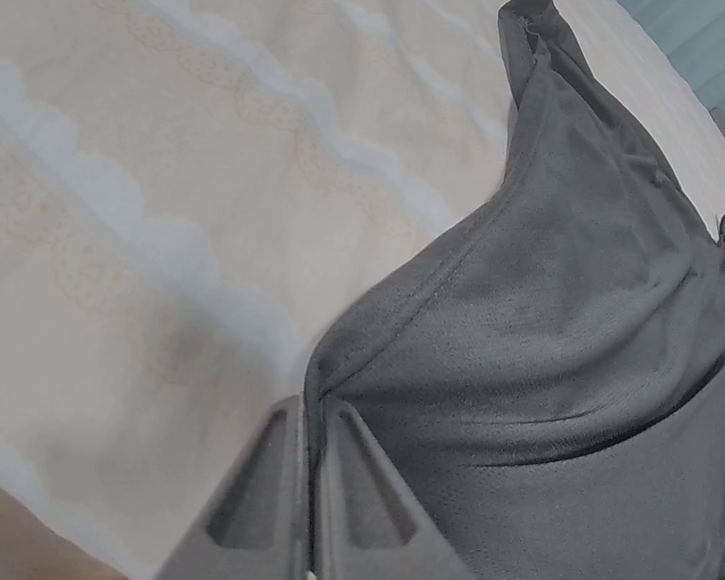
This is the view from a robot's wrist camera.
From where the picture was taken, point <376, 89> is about 0.15 metres away.
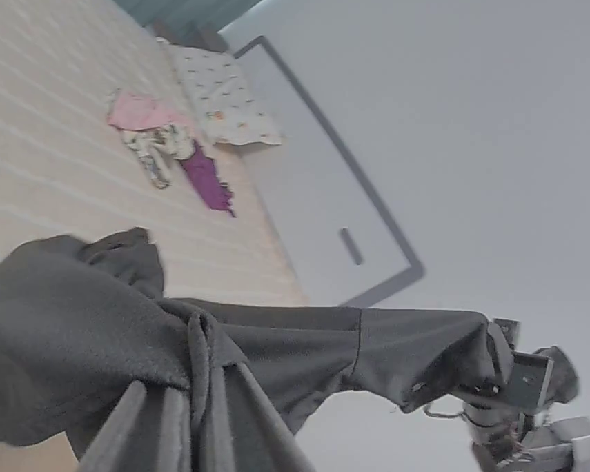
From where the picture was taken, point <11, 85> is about 0.44 metres away.
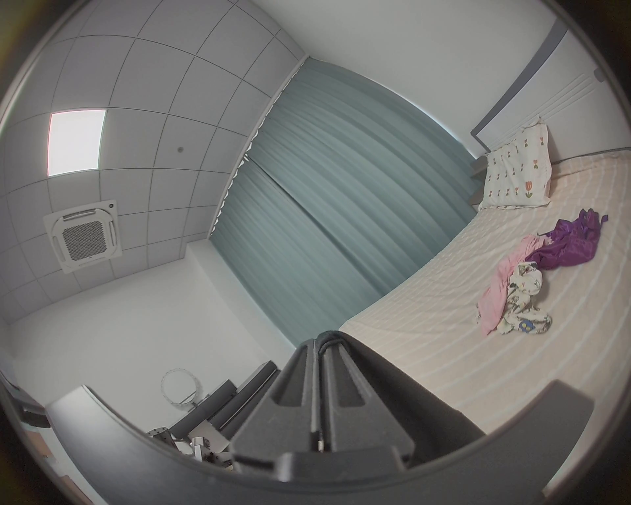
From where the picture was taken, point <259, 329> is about 2.46 metres away.
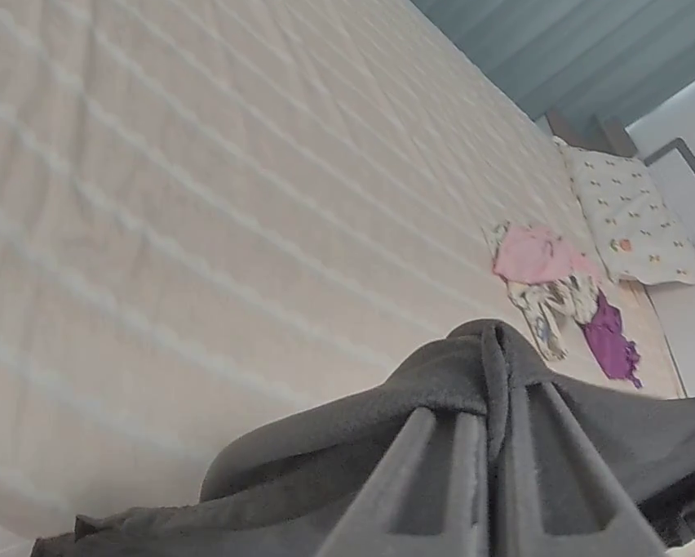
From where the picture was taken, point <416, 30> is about 1.09 metres away.
